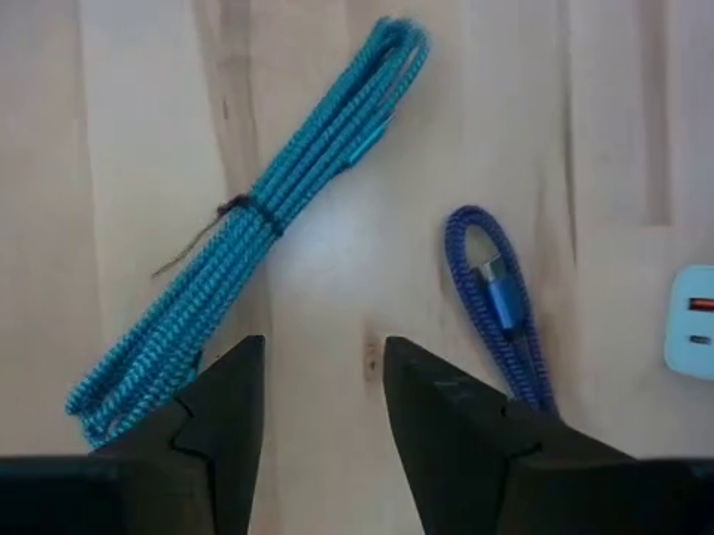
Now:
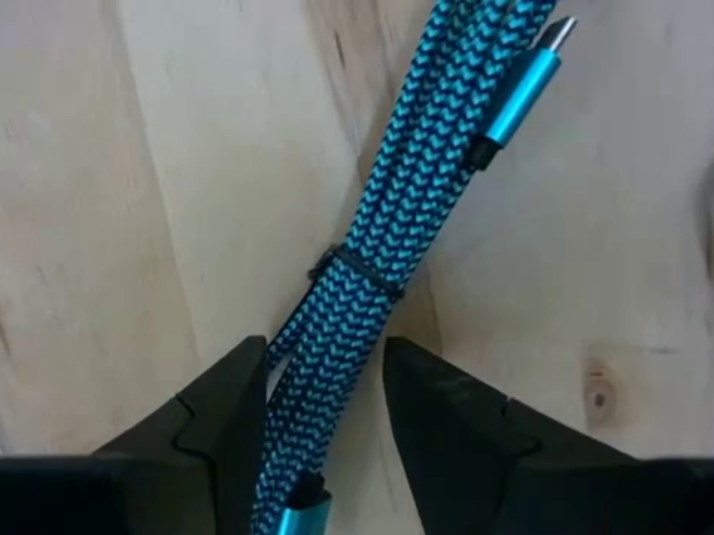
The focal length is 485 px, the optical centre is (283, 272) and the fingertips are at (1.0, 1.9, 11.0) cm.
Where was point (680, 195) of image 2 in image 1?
[424, 239]
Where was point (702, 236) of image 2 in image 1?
[437, 265]
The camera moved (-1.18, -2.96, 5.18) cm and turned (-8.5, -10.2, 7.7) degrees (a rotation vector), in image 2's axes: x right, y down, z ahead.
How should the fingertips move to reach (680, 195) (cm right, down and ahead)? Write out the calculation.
Match in image 1: (424, 239)
Lens distortion: small
With the camera's turn undone = (424, 239) rotated by (8.5, 10.2, -7.7) degrees = (517, 133)
Disparity in x = 517 - 680 = -163 px
Pixels from centre = 517 - 283 = 234 px
Depth = (focal length × move right - pixels from centre × move ahead) / disparity = (485 × (-1.18) - 234 × 5.18) / (-163) = (-572.3 - 1212.12) / (-163) = -1784.42 / (-163) = 10.9 cm
Right of the camera ≈ 9.1 cm
Down from the camera ≈ -1.8 cm
From the fingertips = (right, down, depth) - fingertips = (9.1, -1.8, 10.9) - (1.0, 1.9, 11.0) = (8.1, -3.7, -0.1) cm
If I closed now, would that point be between the fingertips? no
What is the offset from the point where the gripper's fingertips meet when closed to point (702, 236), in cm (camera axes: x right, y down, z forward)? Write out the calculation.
Match in image 1: (437, 265)
Lens distortion: small
With the camera's turn undone = (437, 265) rotated by (8.5, 10.2, -7.7) degrees = (535, 160)
Disparity in x = 535 - 702 = -167 px
Pixels from centre = 535 - 283 = 252 px
Depth = (focal length × move right - pixels from centre × move ahead) / disparity = (485 × (-1.18) - 252 × 5.18) / (-167) = (-572.3 - 1305.36) / (-167) = -1877.66 / (-167) = 11.2 cm
Right of the camera = (x - centre x) × depth / focal length = (702 - 283) × 11.2 / 485 = 9.7 cm
Down from the camera = (y - centre y) × depth / focal length = (236 - 272) × 11.2 / 485 = -0.8 cm
From the fingertips = (right, down, depth) - fingertips = (9.7, -0.8, 11.2) - (1.0, 1.9, 11.0) = (8.7, -2.7, 0.2) cm
If I closed now, would that point be between the fingertips? no
